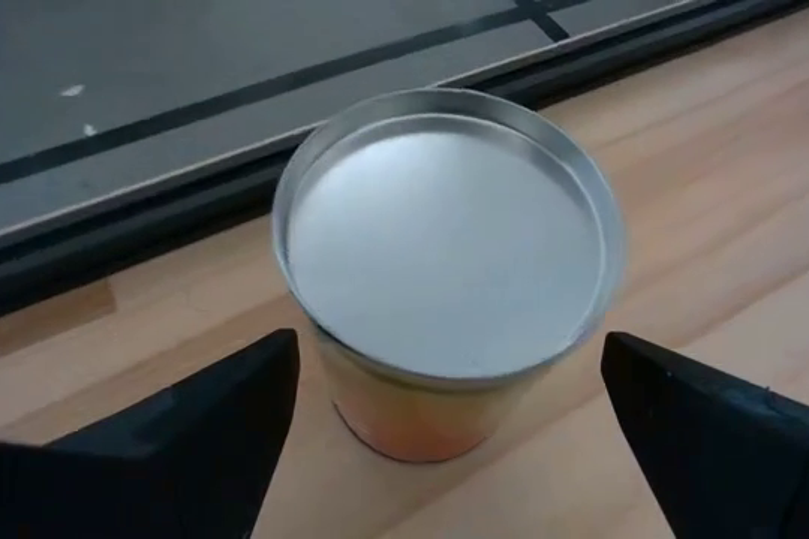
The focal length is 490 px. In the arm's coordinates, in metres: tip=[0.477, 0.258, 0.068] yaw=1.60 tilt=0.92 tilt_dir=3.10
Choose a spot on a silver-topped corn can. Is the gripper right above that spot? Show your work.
Silver-topped corn can: at (444, 262)
Where the gripper would land: (461, 358)
Error right in the image: about -0.008 m
Error up in the image: about 0.002 m
Image right, in the arm's axes = (cos(yaw), sin(yaw)) = (cos(1.60), sin(1.60)) = (-0.029, 1.000)
Image up, in the arm's axes = (-sin(yaw), cos(yaw)) = (-1.000, -0.029)
Move = error right * image right + error up * image up = -0.008 * (-0.029, 1.000) + 0.002 * (-1.000, -0.029) = (-0.002, -0.008) m
New position = tip + move = (0.477, 0.258) + (-0.002, -0.008) = (0.475, 0.250) m
Distance to move = sqrt((-0.002)^2 + (-0.008)^2) = 0.008 m
Lined up (within 0.02 m)? 0.008 < 0.02, so yes
